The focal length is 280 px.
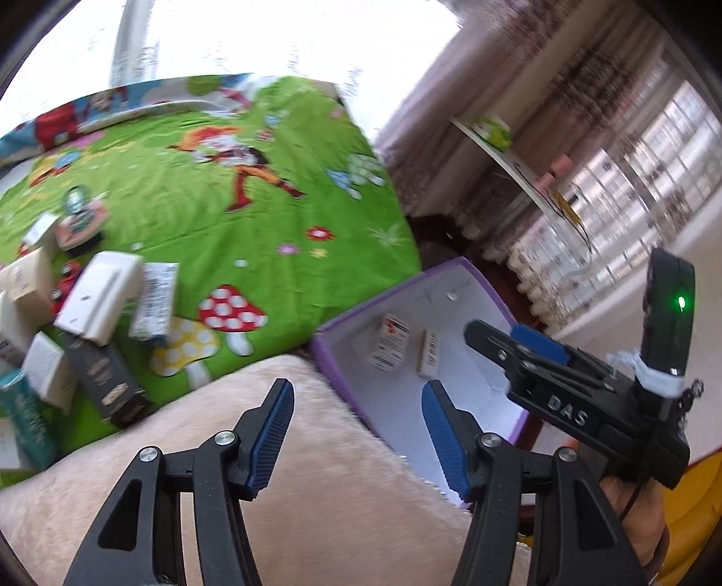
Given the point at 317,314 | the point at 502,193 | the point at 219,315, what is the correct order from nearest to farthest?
the point at 219,315
the point at 317,314
the point at 502,193

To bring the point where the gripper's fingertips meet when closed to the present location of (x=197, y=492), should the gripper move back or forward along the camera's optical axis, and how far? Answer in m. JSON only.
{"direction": "back", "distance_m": 0.080}

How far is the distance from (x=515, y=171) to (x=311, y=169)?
0.742m

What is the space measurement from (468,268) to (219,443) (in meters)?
0.440

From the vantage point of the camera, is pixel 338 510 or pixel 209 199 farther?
pixel 209 199

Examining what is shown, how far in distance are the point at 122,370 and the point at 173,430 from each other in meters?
0.059

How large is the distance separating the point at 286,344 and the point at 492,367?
384 mm

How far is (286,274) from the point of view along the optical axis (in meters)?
0.280

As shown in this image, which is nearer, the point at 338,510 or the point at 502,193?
the point at 338,510

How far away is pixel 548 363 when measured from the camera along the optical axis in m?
0.119

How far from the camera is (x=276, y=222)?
1.023 ft

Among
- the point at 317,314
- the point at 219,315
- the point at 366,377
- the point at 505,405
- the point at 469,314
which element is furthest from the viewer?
the point at 469,314

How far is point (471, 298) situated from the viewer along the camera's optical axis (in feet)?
1.485

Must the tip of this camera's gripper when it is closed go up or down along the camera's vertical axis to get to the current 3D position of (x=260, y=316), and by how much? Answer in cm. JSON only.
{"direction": "up", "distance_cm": 3.1}

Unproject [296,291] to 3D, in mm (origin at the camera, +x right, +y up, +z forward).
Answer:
(-60, 20, 274)

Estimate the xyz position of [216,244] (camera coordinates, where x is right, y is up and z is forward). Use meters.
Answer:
(-0.148, 0.072, 0.263)

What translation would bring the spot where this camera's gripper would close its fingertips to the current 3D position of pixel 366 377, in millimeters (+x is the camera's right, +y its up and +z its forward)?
(13, -48, 215)

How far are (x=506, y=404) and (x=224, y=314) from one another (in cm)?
43.6

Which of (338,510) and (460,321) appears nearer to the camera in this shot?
(338,510)

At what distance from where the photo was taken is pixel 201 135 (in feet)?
1.146

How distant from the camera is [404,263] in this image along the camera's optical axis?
0.364 m

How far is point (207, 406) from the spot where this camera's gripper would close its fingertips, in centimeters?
10.4

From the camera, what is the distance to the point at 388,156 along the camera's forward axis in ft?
2.971

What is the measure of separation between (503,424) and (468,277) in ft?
0.805

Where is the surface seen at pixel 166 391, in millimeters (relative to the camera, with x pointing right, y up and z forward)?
(-151, -64, 178)

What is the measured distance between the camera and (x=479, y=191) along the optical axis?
4.648 ft

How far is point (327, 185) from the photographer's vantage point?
1.188 ft
